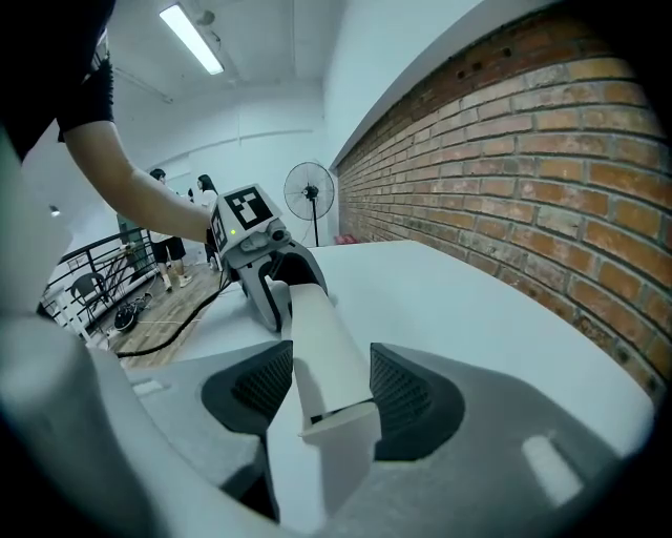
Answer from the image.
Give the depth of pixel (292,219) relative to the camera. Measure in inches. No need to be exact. 105 inches
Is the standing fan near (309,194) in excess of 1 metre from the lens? yes
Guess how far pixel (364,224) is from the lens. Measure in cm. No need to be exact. 143 centimetres
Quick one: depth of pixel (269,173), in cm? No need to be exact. 232 centimetres
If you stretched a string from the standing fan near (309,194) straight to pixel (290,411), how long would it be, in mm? 2320 millimetres
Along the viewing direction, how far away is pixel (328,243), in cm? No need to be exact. 290 centimetres
